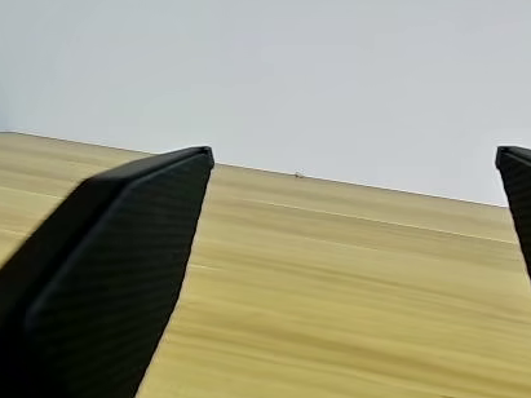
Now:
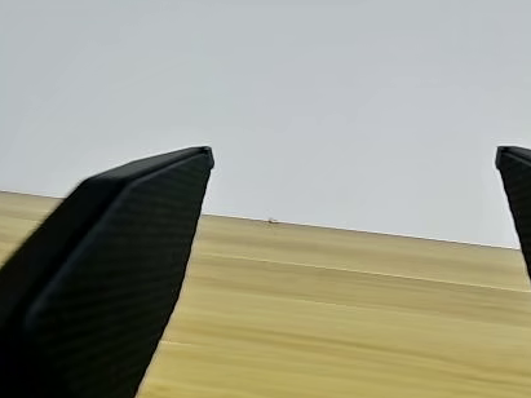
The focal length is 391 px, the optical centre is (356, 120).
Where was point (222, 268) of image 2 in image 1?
[251, 210]
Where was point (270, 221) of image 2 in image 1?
[298, 176]
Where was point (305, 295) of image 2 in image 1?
[329, 237]
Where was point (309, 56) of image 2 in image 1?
[338, 12]
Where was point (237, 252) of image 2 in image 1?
[264, 199]
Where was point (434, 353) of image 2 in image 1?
[452, 293]
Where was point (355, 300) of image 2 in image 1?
[377, 245]
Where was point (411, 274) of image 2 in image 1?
[432, 227]
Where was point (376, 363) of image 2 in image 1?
[395, 297]
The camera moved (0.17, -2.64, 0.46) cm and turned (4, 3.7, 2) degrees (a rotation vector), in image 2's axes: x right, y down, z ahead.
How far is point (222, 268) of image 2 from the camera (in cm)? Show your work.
Match in image 1: (251, 210)
Lens distortion: small
Without the rotation = (251, 210) rotated by (-4, -3.7, -2) degrees = (225, 246)
Shift in y = 246 - 268 = -22 px
Pixels from centre = 246 - 120 = 126 px
Depth = (focal length * move down - pixels from centre * move ahead) / shift = (391 * (-2.64) - 126 * 0.46) / (-22) = (-1032.24 - 57.96) / (-22) = -1090.2 / (-22) = 49.6 cm
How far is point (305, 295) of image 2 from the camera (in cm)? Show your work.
Match in image 1: (329, 237)
Lens distortion: small
Without the rotation = (329, 237) rotated by (-4, -3.7, -2) degrees = (307, 270)
Shift in y = 270 - 295 = -25 px
Pixels from centre = 270 - 120 = 150 px
Depth = (focal length * move down - pixels from centre * move ahead) / shift = (391 * (-2.64) - 150 * 0.46) / (-25) = (-1032.24 - 69) / (-25) = -1101.24 / (-25) = 44.0 cm
